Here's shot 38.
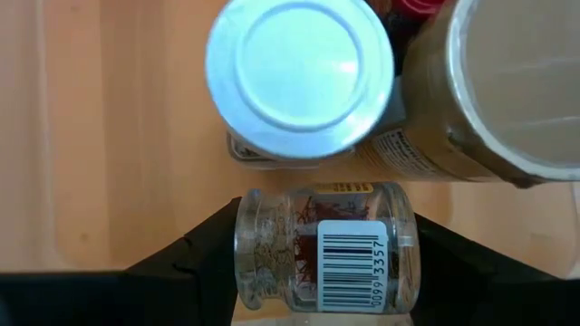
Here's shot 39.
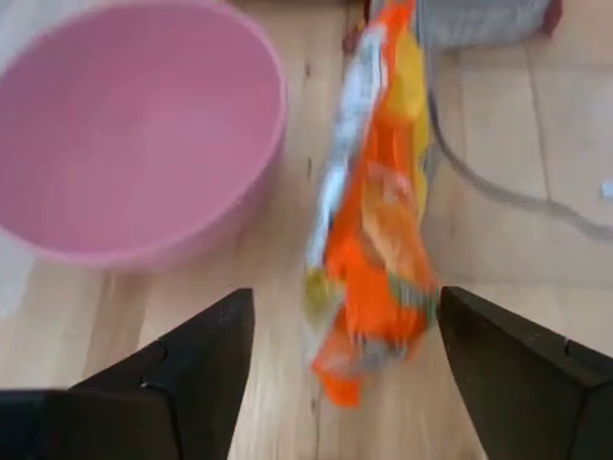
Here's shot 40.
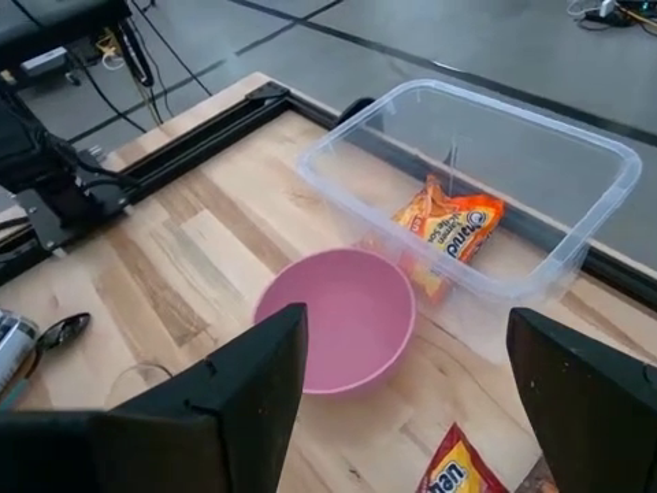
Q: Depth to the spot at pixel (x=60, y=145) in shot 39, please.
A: 22.8 cm or so.
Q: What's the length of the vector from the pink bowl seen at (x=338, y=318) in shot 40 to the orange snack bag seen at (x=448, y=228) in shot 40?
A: I'd say 15.0 cm.
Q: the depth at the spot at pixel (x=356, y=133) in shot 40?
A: 46.2 cm or so.
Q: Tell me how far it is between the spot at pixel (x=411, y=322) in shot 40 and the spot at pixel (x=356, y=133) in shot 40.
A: That's roughly 20.6 cm.
